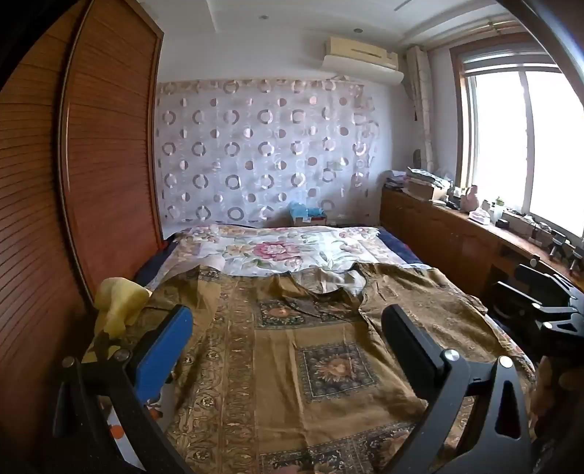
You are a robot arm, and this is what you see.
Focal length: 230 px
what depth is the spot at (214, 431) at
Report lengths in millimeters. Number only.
165
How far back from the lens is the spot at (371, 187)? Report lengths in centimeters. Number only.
221.3
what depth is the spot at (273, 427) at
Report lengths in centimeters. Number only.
17.8
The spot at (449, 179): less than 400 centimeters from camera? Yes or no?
Yes
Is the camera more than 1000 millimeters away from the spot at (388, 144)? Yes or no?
Yes
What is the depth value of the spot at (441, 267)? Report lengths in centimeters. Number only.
145.4
